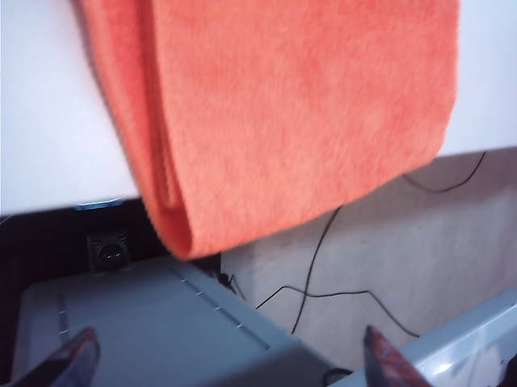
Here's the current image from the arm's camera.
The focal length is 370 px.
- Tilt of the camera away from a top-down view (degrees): 36 degrees
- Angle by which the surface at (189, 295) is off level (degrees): 85 degrees
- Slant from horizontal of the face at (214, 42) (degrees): 2 degrees
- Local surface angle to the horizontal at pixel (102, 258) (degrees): 5 degrees
